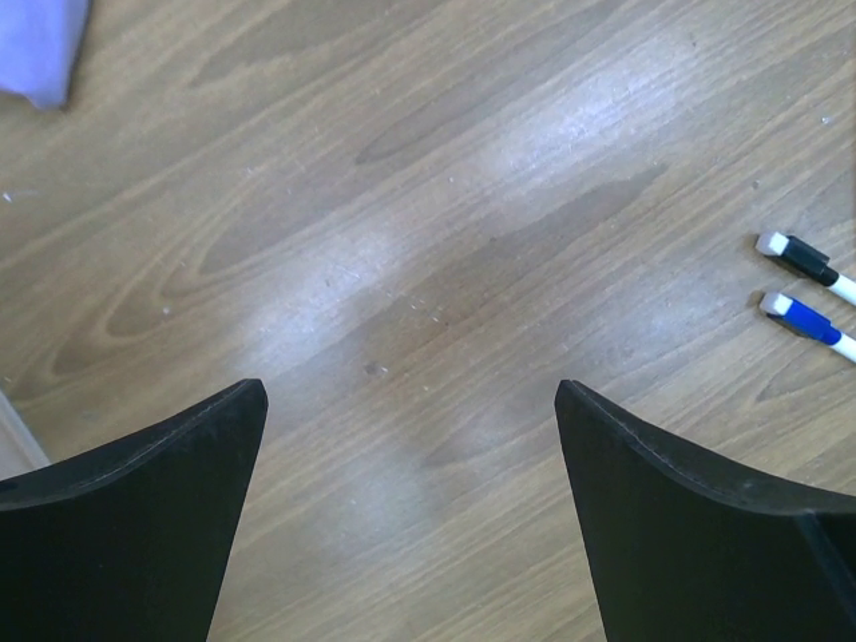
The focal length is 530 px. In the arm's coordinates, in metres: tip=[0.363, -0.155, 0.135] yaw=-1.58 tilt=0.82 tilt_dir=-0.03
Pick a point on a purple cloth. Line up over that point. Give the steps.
Purple cloth: pixel (40, 30)
Where the gripper would land: (414, 351)
Offset right in the picture: about -0.160 m
Offset up in the picture: about 0.144 m
Picture right, in the arm's axes = (cos(yaw), sin(yaw)) = (cos(-1.58), sin(-1.58)) = (-0.009, -1.000)
Picture up, in the arm's axes = (-sin(yaw), cos(yaw)) = (1.000, -0.009)
Move = offset right * picture right + offset up * picture up = -0.160 * (-0.009, -1.000) + 0.144 * (1.000, -0.009) = (0.145, 0.159) m
Target = tip + move = (0.363, -0.155) + (0.145, 0.159) = (0.508, 0.004) m
Length of the move = sqrt(0.145^2 + 0.159^2) = 0.215 m
Lined up to begin with (within 0.02 m)? 0.215 >= 0.02, so no
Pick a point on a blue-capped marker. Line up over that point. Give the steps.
Blue-capped marker: pixel (804, 320)
Where the gripper would land: (414, 351)
Offset right in the picture: about 0.190 m
Offset up in the picture: about 0.015 m
Picture right, in the arm's axes = (cos(yaw), sin(yaw)) = (cos(-1.58), sin(-1.58)) = (-0.009, -1.000)
Picture up, in the arm's axes = (-sin(yaw), cos(yaw)) = (1.000, -0.009)
Move = offset right * picture right + offset up * picture up = 0.190 * (-0.009, -1.000) + 0.015 * (1.000, -0.009) = (0.013, -0.190) m
Target = tip + move = (0.363, -0.155) + (0.013, -0.190) = (0.376, -0.345) m
Length of the move = sqrt(0.013^2 + (-0.190)^2) = 0.190 m
Lined up to begin with (within 0.02 m)? 0.190 >= 0.02, so no
